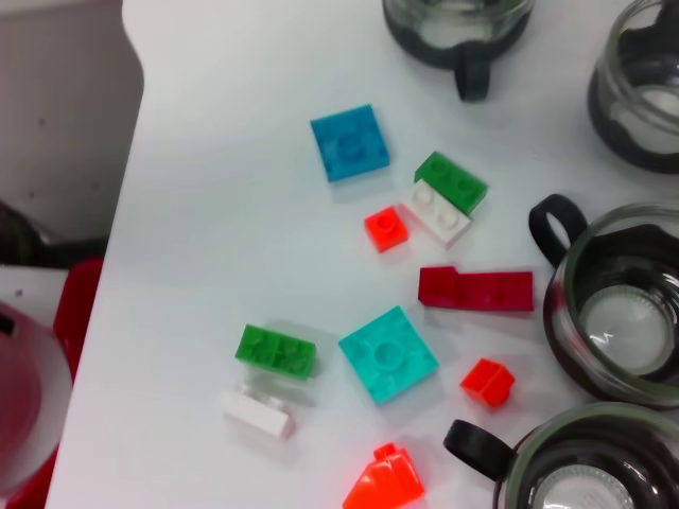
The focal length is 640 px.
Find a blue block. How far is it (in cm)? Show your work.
Location: (350, 141)
Endpoints: (320, 152), (382, 133)
Span in the image = √((382 − 320)² + (152 − 133)²) = 65 px
Real span ≈ 3.1 cm
Distance from the camera = focal length × real span ÷ span in the image = 640 × 3.1 ÷ 65 = 30.5 cm
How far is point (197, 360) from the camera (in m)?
0.28
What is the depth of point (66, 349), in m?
0.74
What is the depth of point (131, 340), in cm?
28.8
